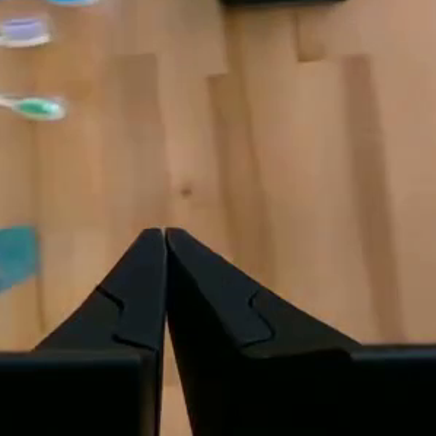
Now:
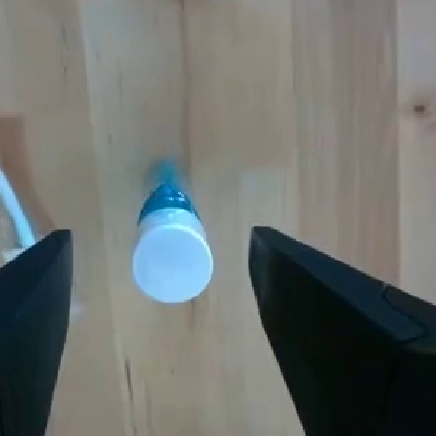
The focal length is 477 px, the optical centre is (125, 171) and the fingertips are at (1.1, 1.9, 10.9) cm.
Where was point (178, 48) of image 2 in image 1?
[30, 154]
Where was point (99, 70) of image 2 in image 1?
out of view
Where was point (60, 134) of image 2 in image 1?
out of view
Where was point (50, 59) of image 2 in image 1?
out of view
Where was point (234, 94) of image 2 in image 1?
[65, 182]
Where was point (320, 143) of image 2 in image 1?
[122, 214]
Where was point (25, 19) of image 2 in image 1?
out of view
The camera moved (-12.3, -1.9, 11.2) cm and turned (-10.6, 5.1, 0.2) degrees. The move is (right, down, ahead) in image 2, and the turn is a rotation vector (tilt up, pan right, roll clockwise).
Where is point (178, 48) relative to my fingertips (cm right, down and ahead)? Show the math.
Same point in image 1: (30, 154)
Lens distortion: small
With the camera's turn undone = (30, 154) rotated by (10.6, -5.1, -0.2) degrees = (-18, 63)
Disparity in x = -18 - 178 = -196 px
Pixels from centre = -18 - 125 = -143 px
Depth = (focal length × move right - pixels from centre × move ahead) / disparity = (477 × (-12.3) - (-143) × 11.2) / (-196) = (-5867.1 - (-1601.6)) / (-196) = -4265.5 / (-196) = 21.8 cm
Right of the camera = (x - centre x) × depth / focal length = (178 - 125) × 21.8 / 477 = 2.4 cm
Down from the camera = (y - centre y) × depth / focal length = (48 - 171) × 21.8 / 477 = -5.6 cm
From the fingertips = (right, down, depth) - fingertips = (2.4, -5.6, 21.8) - (1.1, 1.9, 10.9) = (1.3, -7.5, 10.9) cm
Between the fingers? no
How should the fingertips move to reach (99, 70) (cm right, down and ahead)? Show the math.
Same point in image 1: out of view, so can't triangulate
Depth ≈ 22.2 cm
Right of the camera = (x - centre x) × depth / focal length = (99 - 125) × 22.2 / 477 = -1.2 cm
Down from the camera = (y - centre y) × depth / focal length = (70 - 171) × 22.2 / 477 = -4.7 cm
From the fingertips = (right, down, depth) - fingertips = (-1.2, -4.7, 22.2) - (1.1, 1.9, 10.9) = (-2.3, -6.6, 11.3) cm
Between the fingers? no
